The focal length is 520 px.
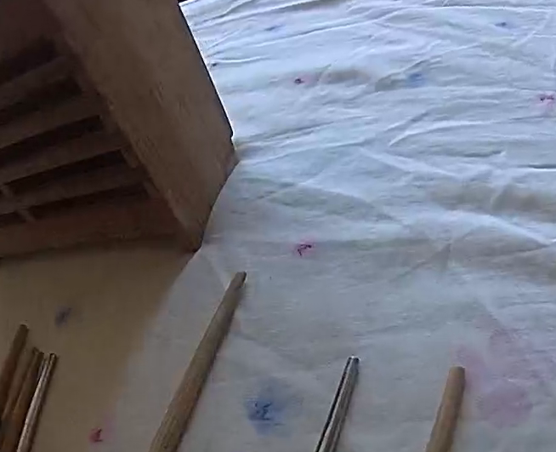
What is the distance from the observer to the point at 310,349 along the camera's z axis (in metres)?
0.149

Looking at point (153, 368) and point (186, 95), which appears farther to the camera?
point (186, 95)

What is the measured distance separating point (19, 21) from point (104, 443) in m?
0.135

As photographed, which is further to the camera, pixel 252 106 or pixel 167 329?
pixel 252 106

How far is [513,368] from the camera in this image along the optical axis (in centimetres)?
12.4

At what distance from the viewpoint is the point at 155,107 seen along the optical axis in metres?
0.180

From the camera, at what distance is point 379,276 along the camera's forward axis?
0.160 metres

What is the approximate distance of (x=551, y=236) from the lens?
0.149 meters

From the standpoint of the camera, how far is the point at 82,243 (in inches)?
9.09

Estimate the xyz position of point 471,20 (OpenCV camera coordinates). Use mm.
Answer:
(107, -122, 270)

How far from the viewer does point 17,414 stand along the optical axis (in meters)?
0.167

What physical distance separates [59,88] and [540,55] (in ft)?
0.694

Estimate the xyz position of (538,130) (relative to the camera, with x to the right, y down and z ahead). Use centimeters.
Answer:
(10.1, -4.2, 18.7)

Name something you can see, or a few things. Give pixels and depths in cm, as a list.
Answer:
- tablecloth [528,96]: 20.5 cm
- thin metal utensil [332,428]: 12.8 cm

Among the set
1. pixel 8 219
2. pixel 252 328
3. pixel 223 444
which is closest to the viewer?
pixel 223 444

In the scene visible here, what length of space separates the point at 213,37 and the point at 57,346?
0.846ft

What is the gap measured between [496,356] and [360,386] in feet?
0.125

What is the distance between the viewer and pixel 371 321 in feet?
0.490
